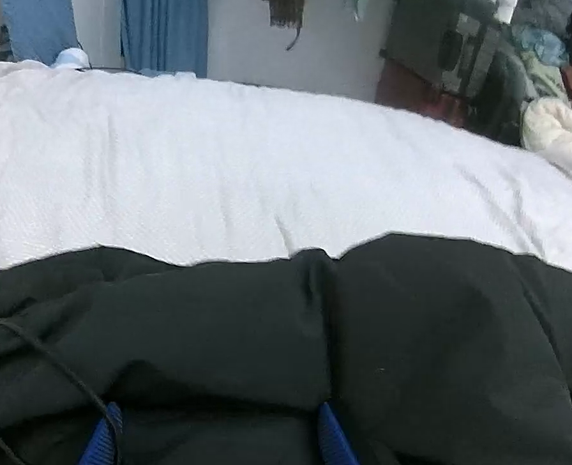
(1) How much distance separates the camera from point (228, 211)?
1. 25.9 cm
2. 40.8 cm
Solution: 2
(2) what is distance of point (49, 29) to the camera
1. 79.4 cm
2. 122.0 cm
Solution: 1
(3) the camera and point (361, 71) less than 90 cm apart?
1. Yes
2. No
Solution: 2
